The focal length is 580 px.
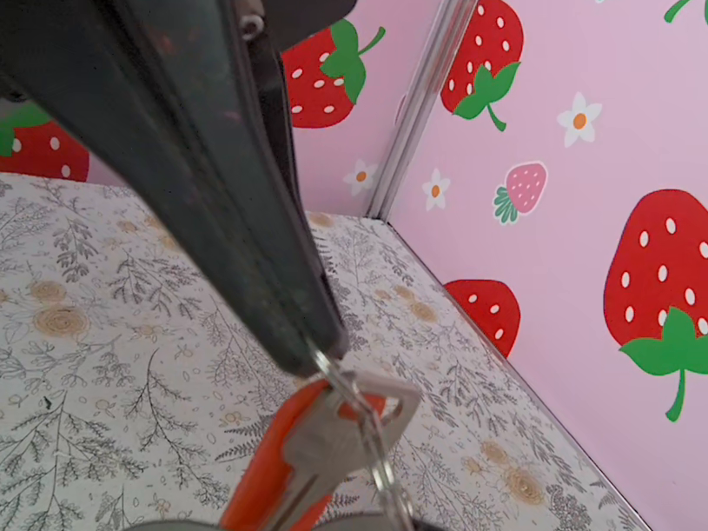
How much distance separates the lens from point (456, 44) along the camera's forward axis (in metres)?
0.879

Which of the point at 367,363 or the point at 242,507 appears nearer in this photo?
the point at 242,507

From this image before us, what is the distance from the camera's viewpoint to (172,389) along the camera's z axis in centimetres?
50.3

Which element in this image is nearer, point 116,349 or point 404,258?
point 116,349

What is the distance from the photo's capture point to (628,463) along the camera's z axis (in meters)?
0.613

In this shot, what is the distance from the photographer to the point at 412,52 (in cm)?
88.6

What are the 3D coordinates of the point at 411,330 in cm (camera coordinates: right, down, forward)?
(7.4, 7.3, 70.7)

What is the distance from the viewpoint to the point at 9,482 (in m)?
0.397

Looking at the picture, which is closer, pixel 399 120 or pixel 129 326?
pixel 129 326

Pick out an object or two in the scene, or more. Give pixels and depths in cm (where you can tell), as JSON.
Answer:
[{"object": "keys", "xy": [315, 445], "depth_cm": 10.1}, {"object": "keyring", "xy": [268, 471]}]

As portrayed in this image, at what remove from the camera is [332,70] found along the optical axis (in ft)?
2.780

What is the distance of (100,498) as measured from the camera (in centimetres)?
40.5

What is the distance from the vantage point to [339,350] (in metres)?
0.093

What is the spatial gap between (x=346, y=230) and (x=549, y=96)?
0.340m

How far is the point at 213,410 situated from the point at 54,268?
208mm

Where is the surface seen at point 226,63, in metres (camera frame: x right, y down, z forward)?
(-0.018, -0.028, 0.087)

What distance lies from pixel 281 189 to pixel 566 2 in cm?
75.2
